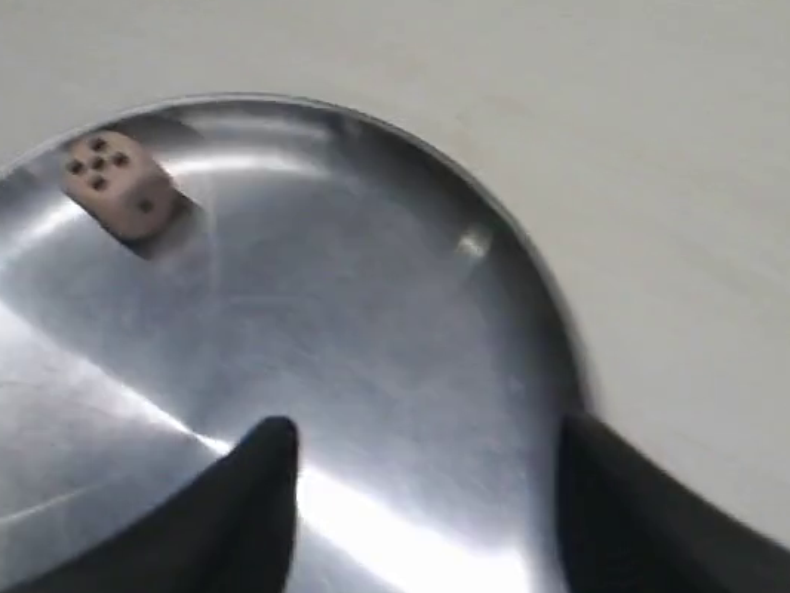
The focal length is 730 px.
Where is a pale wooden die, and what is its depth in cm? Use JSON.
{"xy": [114, 178], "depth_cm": 25.6}
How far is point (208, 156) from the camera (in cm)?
28.6
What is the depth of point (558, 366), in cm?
23.0
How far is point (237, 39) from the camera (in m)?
0.325
